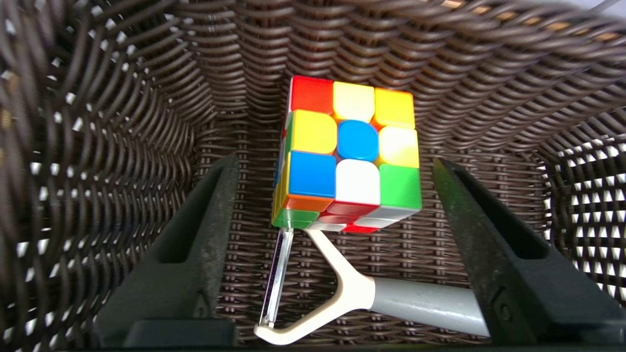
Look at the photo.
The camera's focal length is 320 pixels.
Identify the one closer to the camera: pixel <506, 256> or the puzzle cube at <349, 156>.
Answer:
pixel <506, 256>
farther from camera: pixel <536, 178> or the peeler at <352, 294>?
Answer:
pixel <536, 178>
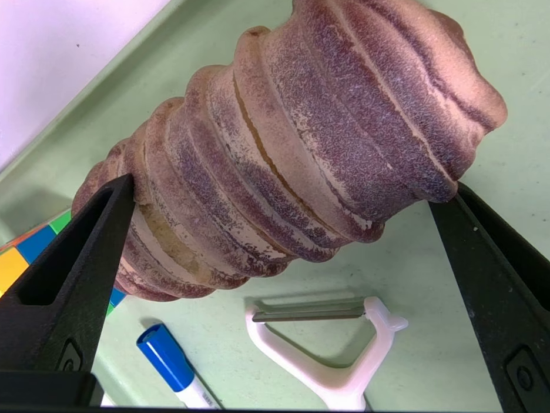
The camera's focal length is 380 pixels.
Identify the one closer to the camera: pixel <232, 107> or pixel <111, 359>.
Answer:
pixel <232, 107>
